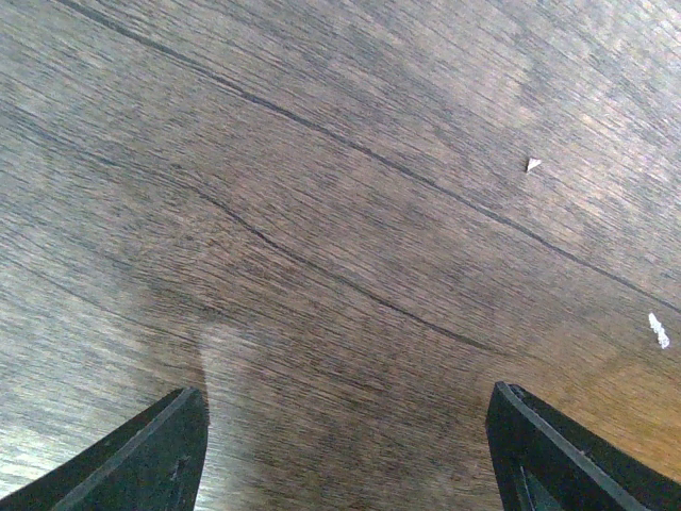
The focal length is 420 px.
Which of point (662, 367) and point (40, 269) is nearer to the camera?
point (40, 269)

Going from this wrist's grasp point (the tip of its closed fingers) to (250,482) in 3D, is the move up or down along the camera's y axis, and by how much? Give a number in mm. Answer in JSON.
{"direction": "down", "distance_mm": 22}

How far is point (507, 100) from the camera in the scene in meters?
0.099

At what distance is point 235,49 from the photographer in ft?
0.271

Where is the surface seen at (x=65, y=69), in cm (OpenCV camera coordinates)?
(-5.2, -3.5, 7.6)

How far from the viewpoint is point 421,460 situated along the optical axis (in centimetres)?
11.6

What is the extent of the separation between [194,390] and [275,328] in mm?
22

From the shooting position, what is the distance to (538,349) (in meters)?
0.118

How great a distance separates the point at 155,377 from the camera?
93 mm

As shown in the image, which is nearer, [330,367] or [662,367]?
[330,367]

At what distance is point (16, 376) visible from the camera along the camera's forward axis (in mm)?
86

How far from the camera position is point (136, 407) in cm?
9.4

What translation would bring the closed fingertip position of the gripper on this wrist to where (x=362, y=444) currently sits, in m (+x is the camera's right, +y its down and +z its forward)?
(0.004, 0.015, 0.015)

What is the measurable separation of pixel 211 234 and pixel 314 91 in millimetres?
38

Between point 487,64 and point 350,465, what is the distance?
106mm

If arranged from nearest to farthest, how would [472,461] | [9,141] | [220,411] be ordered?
[9,141] < [220,411] < [472,461]

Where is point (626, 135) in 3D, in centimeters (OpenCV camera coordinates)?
(7.5, -3.3, 10.9)

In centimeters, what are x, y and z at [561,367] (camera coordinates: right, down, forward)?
(6.3, 3.2, 12.1)

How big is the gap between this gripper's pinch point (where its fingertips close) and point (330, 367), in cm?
1.2

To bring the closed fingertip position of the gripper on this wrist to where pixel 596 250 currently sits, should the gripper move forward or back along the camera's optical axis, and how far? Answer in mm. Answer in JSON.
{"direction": "forward", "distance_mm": 20}

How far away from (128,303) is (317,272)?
4.1cm

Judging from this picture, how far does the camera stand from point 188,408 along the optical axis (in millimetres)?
85

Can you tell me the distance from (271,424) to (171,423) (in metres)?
0.031

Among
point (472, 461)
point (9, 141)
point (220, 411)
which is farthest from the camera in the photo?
point (472, 461)

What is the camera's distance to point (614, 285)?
4.70 inches

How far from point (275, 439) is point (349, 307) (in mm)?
38

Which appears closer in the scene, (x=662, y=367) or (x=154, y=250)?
(x=154, y=250)
